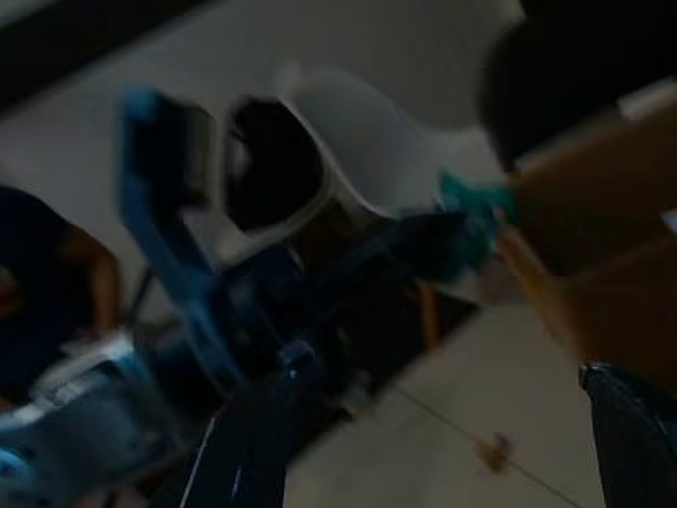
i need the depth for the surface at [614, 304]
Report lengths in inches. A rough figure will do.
21 in.
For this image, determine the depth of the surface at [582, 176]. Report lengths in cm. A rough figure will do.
78 cm, roughly.
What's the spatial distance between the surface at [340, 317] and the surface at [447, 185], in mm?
Roughly 76 mm in a straight line.
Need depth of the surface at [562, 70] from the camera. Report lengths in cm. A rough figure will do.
The camera is 87 cm from the surface at [562, 70].
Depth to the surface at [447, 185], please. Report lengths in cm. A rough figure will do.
29 cm, roughly.
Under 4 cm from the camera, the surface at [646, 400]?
no
